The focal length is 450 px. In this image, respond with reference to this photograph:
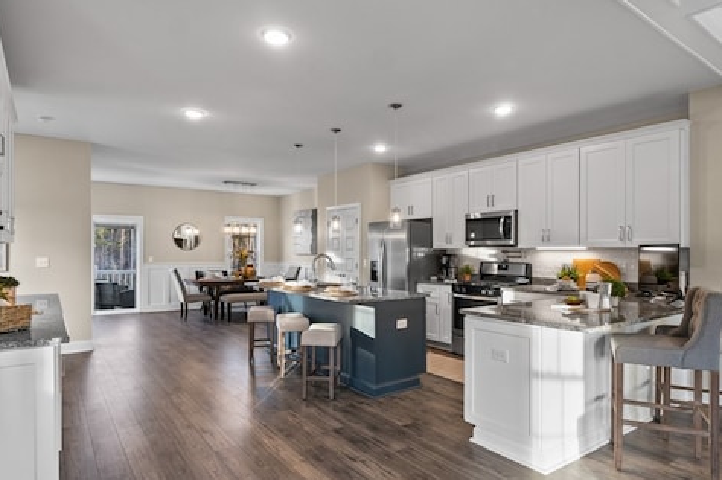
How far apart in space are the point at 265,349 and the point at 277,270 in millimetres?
5705

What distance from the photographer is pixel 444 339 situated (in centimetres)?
600

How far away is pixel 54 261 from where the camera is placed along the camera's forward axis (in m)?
5.85

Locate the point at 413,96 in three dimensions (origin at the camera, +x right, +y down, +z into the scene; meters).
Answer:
(0.49, -1.30, 4.11)

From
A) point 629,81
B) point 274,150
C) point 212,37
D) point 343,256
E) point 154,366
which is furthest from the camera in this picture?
point 343,256

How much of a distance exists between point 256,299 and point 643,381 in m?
7.12

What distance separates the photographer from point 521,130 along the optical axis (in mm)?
5162

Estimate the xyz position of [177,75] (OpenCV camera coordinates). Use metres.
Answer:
(-1.45, -1.30, 3.69)

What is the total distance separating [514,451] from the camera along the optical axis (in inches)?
110

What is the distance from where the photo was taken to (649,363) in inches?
101

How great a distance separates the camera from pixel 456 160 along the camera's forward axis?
684 cm

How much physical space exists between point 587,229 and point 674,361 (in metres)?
2.32

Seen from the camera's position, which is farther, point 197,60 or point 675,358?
point 197,60

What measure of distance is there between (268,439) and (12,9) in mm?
3085

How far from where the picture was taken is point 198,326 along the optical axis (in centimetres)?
798

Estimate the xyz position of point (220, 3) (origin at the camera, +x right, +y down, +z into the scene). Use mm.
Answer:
(-785, -1327, 2613)

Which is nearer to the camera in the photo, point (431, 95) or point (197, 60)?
point (197, 60)

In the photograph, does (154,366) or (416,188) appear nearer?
(154,366)

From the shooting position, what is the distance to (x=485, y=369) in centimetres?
304

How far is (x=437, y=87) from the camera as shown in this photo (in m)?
3.86

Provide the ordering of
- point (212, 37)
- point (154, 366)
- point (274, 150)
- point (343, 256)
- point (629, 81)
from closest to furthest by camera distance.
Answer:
point (212, 37), point (629, 81), point (154, 366), point (274, 150), point (343, 256)

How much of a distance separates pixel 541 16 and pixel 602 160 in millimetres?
2330

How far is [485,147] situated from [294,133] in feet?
8.39
